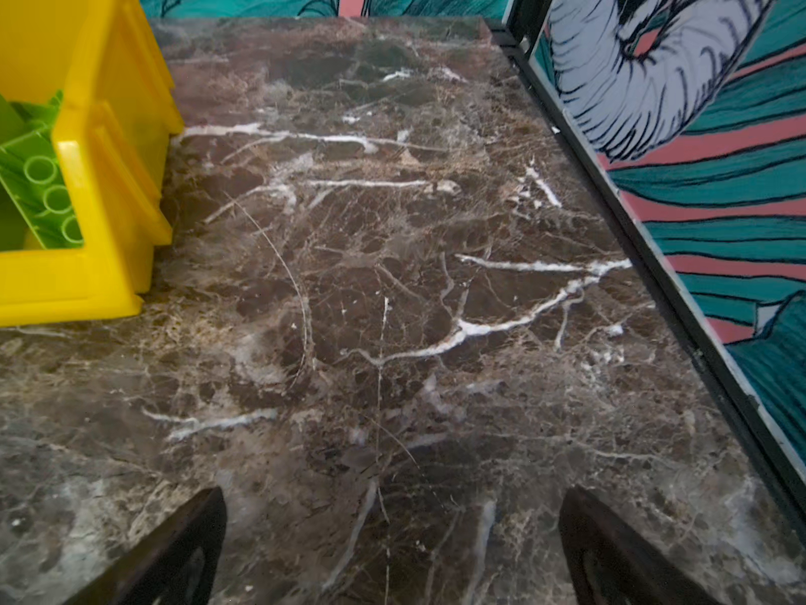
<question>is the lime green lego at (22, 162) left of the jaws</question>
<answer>Yes.</answer>
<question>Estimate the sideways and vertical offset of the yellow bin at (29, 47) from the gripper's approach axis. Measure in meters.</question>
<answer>0.206 meters to the left, 0.128 meters up.</answer>
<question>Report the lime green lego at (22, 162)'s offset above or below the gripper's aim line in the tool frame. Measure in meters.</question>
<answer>0.075 meters up.</answer>
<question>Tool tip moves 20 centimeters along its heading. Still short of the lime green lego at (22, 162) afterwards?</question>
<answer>No.</answer>
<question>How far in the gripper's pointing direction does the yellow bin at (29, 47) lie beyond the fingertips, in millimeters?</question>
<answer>182 millimeters.</answer>
